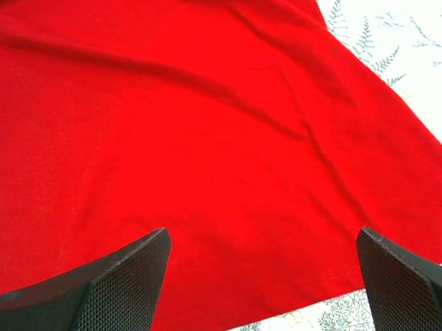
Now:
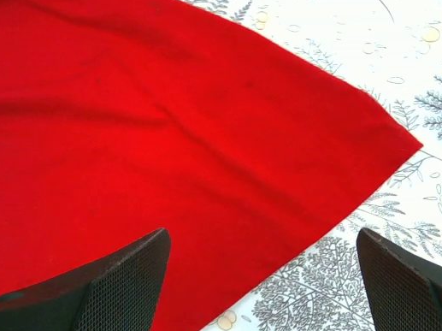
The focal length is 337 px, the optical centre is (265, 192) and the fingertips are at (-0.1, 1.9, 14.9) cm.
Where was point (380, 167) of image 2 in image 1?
out of view
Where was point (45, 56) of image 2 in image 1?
[227, 52]
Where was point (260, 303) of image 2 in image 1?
[327, 314]
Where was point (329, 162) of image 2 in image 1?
[425, 221]
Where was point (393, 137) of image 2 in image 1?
out of view
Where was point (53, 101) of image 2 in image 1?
[218, 86]
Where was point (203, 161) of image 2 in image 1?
[324, 180]
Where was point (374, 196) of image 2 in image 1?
out of view
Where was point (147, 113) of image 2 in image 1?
[292, 125]
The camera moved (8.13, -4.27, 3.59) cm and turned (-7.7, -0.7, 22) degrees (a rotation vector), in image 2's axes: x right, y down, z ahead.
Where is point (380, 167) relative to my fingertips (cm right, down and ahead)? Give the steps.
In image 1: out of view, so can't triangulate
Depth by eye ≈ 22.9 cm
Right of the camera = (x - centre x) · depth / focal length = (380 - 265) · 22.9 / 337 = 7.8 cm
Down from the camera = (y - centre y) · depth / focal length = (167 - 192) · 22.9 / 337 = -1.7 cm
Offset = (right, down, depth) - fingertips = (7.8, -1.7, 22.9) - (-0.1, 1.9, 14.9) = (7.9, -3.6, 8.0) cm
Between the fingers? no
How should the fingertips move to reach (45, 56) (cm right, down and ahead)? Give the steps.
In image 1: (227, 52)
Lens distortion: small
With the camera's turn undone = (227, 52) rotated by (7.7, 0.7, -22) degrees = (167, 23)
Parallax in x = 167 - 45 = 122 px
Pixels from centre = 167 - 265 = -98 px
Depth = (focal length · move right - pixels from centre · move ahead) / parallax = (337 · 8.13 - (-98) · 3.59) / 122 = (2739.81 - (-351.82)) / 122 = 3091.63 / 122 = 25.3 cm
Right of the camera ≈ -16.7 cm
Down from the camera ≈ -10.4 cm
Offset = (right, down, depth) - fingertips = (-16.7, -10.4, 25.3) - (-0.1, 1.9, 14.9) = (-16.6, -12.3, 10.4) cm
Between the fingers? no
